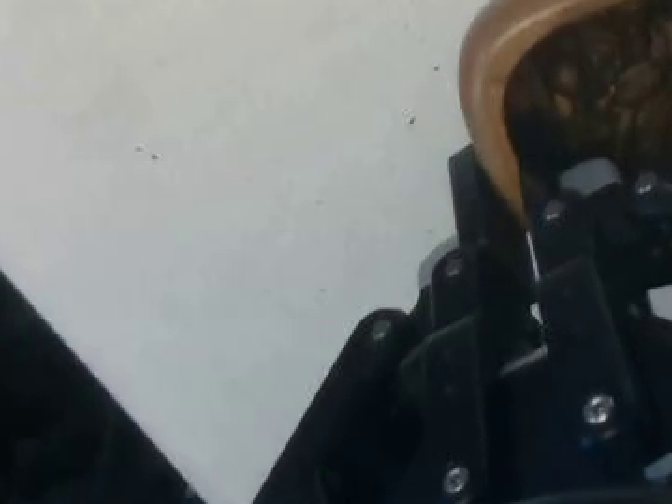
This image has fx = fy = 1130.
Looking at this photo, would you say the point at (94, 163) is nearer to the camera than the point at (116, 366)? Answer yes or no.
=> Yes
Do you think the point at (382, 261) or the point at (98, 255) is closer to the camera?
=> The point at (382, 261)
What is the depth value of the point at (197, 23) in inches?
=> ~20 inches
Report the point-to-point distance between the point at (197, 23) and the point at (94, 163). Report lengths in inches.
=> ~5 inches
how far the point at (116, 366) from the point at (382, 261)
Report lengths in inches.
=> ~9 inches
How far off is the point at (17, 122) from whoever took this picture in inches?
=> ~24 inches
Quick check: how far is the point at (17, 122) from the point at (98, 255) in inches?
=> ~3 inches
